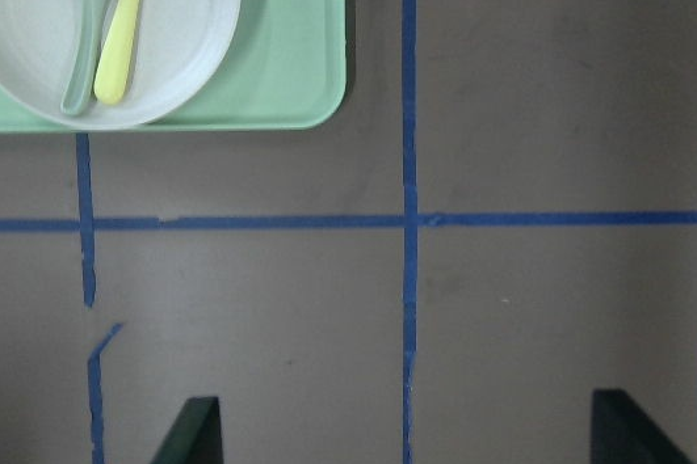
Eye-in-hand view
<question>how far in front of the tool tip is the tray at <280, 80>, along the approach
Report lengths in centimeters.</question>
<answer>30.0 centimeters</answer>
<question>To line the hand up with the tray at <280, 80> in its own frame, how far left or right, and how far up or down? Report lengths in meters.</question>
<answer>left 0.071 meters, then up 0.106 meters</answer>
